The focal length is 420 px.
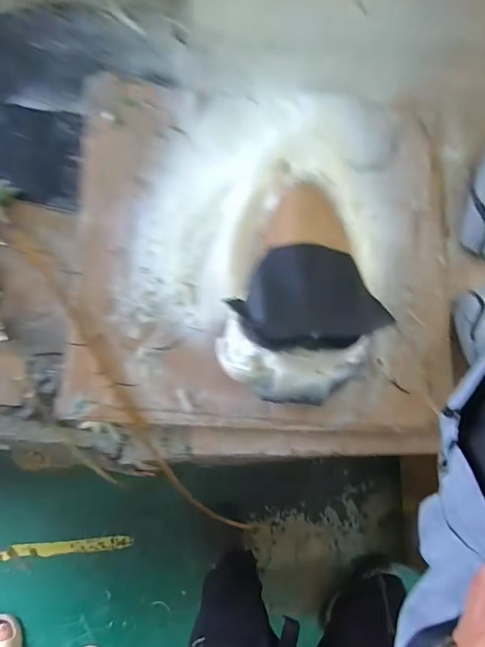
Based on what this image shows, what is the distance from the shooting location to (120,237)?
2.316 feet

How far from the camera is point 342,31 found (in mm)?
832

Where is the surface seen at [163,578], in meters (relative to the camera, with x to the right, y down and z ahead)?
(-0.245, 0.795, 1.245)

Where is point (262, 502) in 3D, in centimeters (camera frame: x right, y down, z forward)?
(6.4, 57.5, 128.9)

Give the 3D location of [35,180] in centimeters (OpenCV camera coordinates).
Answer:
(-31.1, -21.1, 72.2)

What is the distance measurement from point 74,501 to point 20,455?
8.49 inches

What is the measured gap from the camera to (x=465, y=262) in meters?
0.717

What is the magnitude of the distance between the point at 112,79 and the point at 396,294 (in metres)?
0.576

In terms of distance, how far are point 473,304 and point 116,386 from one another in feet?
1.871

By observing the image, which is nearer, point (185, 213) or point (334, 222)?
point (334, 222)

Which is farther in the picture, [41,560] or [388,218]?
[41,560]

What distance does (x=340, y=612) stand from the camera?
45.75 inches

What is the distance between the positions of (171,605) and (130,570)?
0.543 ft

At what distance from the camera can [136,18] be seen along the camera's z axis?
2.605 feet

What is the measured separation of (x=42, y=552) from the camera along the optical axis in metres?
1.270

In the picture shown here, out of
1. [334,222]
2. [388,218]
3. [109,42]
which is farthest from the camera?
[109,42]

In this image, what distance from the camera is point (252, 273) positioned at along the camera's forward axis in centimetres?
60.5

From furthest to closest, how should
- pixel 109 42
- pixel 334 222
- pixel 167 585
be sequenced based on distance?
1. pixel 167 585
2. pixel 109 42
3. pixel 334 222

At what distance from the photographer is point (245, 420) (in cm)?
65.1

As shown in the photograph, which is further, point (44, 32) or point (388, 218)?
point (44, 32)

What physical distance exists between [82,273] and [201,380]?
0.810 feet

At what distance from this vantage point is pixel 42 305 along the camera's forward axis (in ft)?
2.243

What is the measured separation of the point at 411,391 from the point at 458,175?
40.0cm
